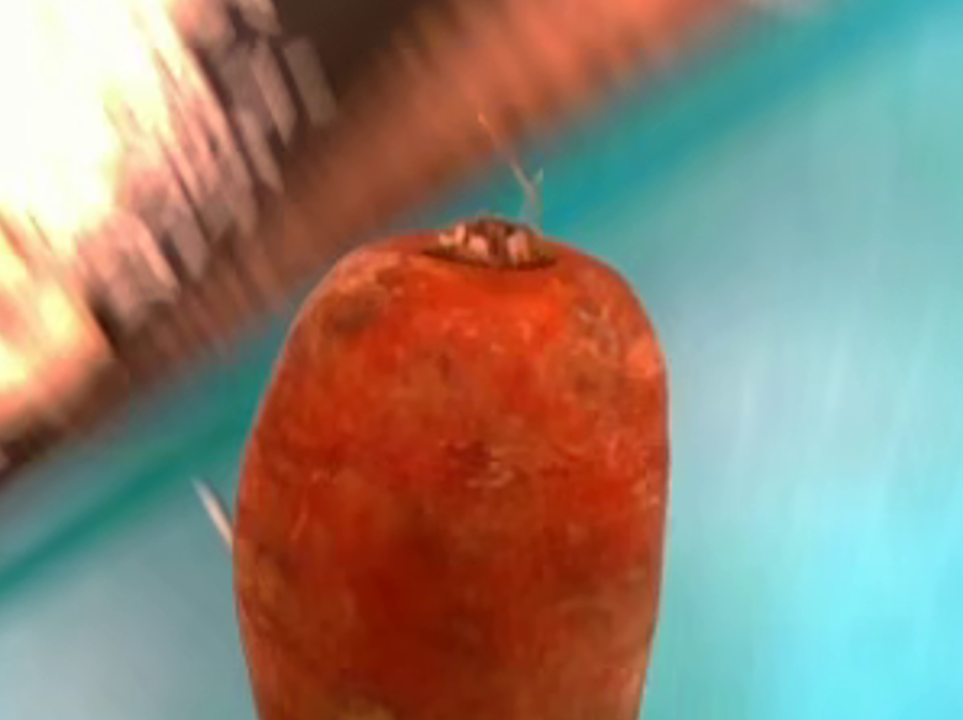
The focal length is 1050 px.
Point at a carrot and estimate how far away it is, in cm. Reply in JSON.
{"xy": [447, 553], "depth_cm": 6.5}
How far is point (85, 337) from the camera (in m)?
0.169
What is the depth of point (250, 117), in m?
0.163
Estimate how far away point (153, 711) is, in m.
0.182
